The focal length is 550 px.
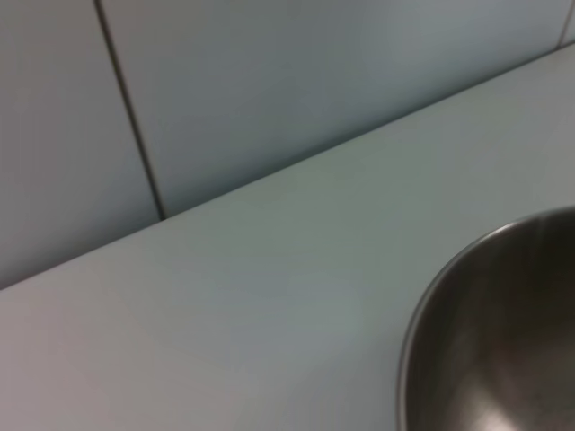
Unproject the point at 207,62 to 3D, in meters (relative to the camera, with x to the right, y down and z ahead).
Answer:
(-0.044, -0.092, 0.324)

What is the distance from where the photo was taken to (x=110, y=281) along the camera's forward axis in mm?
338

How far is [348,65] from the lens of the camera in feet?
1.235

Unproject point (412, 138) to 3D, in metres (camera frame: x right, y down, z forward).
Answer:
(0.101, -0.061, 0.421)

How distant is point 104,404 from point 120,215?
13.3 centimetres

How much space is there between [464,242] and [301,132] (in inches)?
5.47

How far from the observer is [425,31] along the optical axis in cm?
39.1

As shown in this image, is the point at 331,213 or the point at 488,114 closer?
the point at 331,213

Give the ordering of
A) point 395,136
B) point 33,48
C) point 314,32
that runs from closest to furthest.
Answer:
point 33,48 < point 314,32 < point 395,136

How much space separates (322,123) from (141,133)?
0.137m

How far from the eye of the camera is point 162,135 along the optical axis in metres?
0.343

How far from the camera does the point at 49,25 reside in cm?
26.7

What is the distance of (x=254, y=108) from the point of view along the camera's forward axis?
1.195 feet

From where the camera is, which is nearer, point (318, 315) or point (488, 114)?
point (318, 315)

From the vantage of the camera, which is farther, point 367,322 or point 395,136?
point 395,136

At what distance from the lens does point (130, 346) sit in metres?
0.306

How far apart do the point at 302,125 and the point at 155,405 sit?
0.707 ft

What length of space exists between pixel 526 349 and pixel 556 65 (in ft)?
1.003

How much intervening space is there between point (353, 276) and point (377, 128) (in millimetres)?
158

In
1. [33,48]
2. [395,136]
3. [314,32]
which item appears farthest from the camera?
[395,136]

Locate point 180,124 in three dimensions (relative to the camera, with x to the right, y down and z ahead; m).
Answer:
(-0.064, -0.059, 0.344)

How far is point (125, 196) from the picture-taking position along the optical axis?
1.187 feet

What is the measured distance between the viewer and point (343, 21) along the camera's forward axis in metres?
0.347
